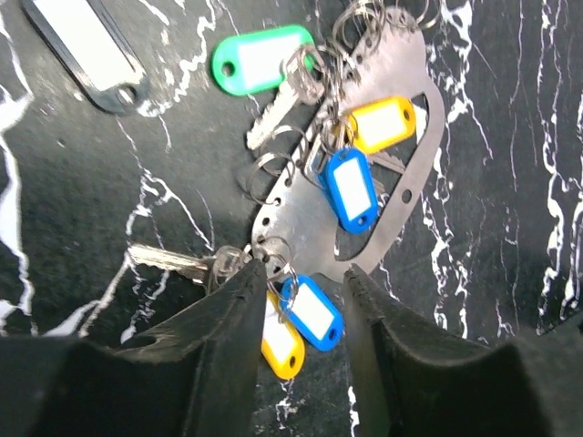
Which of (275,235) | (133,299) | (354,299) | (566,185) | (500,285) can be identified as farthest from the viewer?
(566,185)

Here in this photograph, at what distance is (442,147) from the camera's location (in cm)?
22.9

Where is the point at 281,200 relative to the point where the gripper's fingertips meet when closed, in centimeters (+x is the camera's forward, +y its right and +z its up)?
(3.1, -0.9, 2.7)

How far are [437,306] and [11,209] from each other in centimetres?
22.6

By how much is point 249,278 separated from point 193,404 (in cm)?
6.6

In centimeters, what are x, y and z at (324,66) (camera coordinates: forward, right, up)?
(18.2, 1.6, 7.1)

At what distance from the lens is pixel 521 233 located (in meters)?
0.28

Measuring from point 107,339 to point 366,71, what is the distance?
16.6cm

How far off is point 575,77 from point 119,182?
0.33 metres

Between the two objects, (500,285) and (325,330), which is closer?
(325,330)

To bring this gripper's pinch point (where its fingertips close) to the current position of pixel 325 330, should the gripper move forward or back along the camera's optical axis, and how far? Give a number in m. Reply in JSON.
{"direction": "forward", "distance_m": 0.044}

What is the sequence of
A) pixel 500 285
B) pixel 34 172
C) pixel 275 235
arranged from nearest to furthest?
pixel 34 172 → pixel 275 235 → pixel 500 285

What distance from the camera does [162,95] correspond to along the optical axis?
0.494ft

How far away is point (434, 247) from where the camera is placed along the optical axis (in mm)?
238

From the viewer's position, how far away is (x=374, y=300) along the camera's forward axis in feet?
0.33

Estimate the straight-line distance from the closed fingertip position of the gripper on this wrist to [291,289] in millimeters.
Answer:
37

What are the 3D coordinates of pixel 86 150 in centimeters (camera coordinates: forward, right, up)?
(14.1, -7.2, 2.4)

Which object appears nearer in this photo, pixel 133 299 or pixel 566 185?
pixel 133 299

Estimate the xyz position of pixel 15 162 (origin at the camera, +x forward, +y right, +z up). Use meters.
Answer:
(0.132, -0.090, 0.018)

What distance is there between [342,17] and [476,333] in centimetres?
22.6

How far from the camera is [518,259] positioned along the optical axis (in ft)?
0.94

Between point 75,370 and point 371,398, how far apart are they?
6.3 cm

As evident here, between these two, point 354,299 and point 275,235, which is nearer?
point 354,299

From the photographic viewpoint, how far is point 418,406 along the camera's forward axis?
52 mm

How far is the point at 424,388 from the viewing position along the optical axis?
1.84 inches

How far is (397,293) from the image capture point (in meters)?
0.23

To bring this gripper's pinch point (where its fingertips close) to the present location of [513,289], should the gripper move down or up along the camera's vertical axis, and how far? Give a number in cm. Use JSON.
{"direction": "down", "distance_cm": 3.5}
